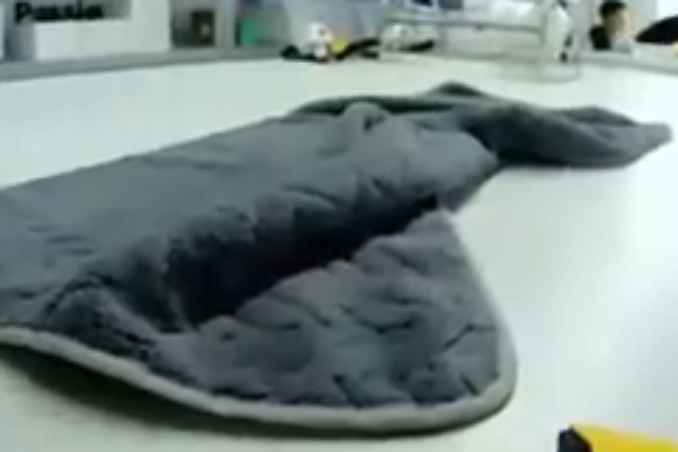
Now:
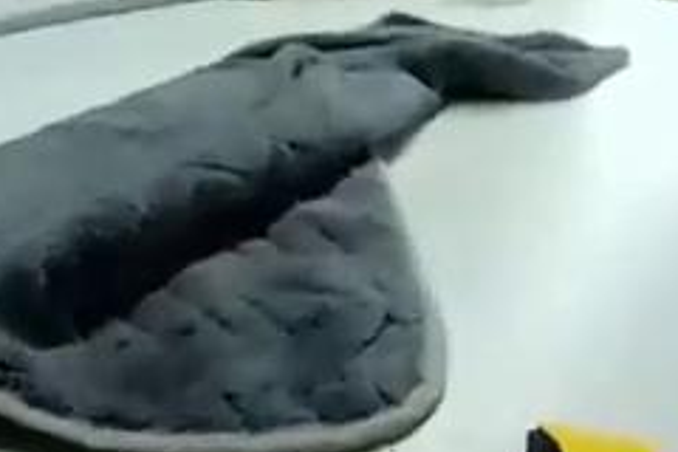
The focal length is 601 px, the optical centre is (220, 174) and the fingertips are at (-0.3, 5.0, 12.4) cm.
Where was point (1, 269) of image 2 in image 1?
[124, 259]
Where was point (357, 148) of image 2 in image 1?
[427, 195]
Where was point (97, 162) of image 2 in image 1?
[183, 189]
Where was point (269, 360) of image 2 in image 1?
[368, 352]
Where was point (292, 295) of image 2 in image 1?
[380, 305]
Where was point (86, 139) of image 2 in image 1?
[167, 171]
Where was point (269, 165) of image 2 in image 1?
[357, 198]
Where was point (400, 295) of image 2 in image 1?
[475, 308]
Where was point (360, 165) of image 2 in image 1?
[429, 210]
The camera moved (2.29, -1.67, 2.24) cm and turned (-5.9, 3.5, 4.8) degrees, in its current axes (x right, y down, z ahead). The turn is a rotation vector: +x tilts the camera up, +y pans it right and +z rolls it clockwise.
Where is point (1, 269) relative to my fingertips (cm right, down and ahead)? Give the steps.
Same point in image 1: (124, 259)
Lens distortion: too large to triangulate
Estimated depth ≈ 15.8 cm
Right of the camera ≈ -6.1 cm
Down from the camera ≈ 2.6 cm
From the fingertips = (right, down, depth) - fingertips = (-6.1, 2.6, 15.8) - (-0.3, 5.0, 12.4) = (-5.8, -2.4, 3.4) cm
Between the fingers? no
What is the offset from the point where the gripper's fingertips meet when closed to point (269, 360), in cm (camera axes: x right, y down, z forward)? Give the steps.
Same point in image 1: (368, 352)
Lens distortion: small
Without the rotation = (368, 352) rotated by (5.9, -3.5, -4.8) degrees = (338, 274)
Disparity in y = 274 - 360 = -86 px
Pixels from centre = 274 - 174 = 100 px
Depth = (focal length * move down - pixels from centre * move ahead) / disparity = (601 * (-1.67) - 100 * 2.24) / (-86) = (-1003.67 - 224) / (-86) = -1227.67 / (-86) = 14.3 cm
Right of the camera = (x - centre x) * depth / focal length = (269 - 220) * 14.3 / 601 = 1.2 cm
Down from the camera = (y - centre y) * depth / focal length = (360 - 174) * 14.3 / 601 = 4.4 cm
From the fingertips = (right, down, depth) - fingertips = (1.2, 4.4, 14.3) - (-0.3, 5.0, 12.4) = (1.5, -0.6, 1.9) cm
Between the fingers? no
